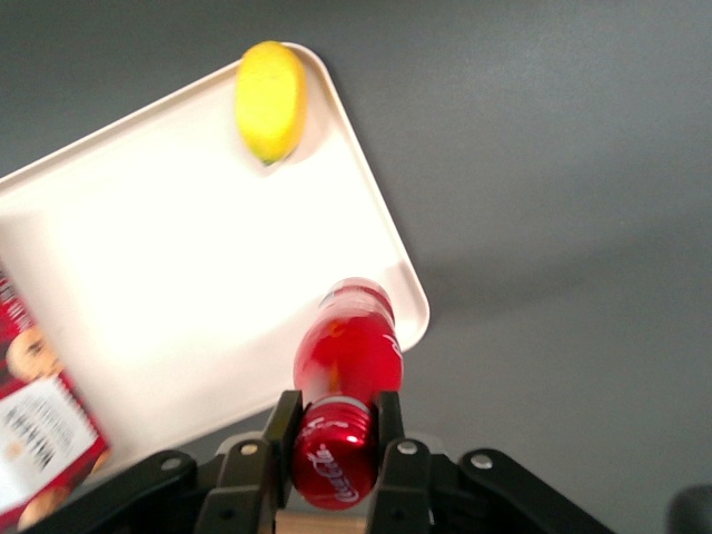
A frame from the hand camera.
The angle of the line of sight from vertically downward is 9°.
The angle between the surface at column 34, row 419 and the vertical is 3°.
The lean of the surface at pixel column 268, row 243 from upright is 90°.
